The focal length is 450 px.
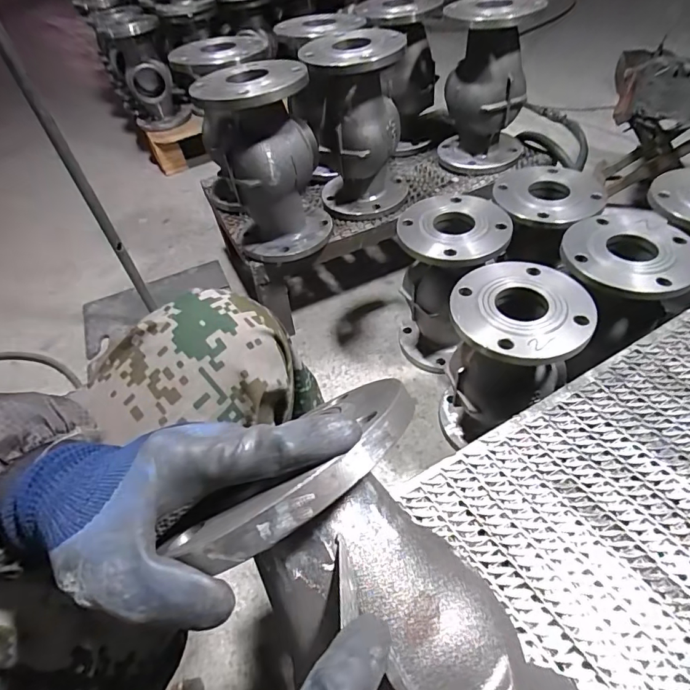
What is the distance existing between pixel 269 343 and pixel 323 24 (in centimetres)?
77.2

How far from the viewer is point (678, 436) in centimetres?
51.6

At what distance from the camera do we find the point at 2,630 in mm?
264

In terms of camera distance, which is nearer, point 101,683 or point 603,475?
point 101,683

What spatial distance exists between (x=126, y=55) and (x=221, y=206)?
71.9cm

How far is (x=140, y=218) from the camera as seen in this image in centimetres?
134.8

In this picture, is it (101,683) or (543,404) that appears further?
(543,404)

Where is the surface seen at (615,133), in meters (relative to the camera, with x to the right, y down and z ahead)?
(0.778, -0.606, 1.285)

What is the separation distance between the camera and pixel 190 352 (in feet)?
1.014

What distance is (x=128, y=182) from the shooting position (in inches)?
56.96

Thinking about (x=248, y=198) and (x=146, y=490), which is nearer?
(x=146, y=490)

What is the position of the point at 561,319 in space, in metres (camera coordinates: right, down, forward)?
(0.264, -0.031, 0.546)

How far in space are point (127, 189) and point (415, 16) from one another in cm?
101.9

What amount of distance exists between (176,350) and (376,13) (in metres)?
0.832

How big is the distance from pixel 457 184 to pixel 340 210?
25.6 centimetres

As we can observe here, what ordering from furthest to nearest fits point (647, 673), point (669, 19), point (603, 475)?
point (669, 19) → point (603, 475) → point (647, 673)

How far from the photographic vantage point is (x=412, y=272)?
0.771m

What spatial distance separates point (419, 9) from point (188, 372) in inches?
33.41

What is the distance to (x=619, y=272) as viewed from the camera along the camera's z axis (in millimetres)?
612

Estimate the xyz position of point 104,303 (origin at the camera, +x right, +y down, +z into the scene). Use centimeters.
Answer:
(-58.5, -10.1, 109.1)

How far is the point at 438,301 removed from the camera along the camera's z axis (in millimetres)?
746

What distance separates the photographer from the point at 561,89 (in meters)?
1.822

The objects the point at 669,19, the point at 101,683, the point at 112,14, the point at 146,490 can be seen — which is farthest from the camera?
the point at 669,19
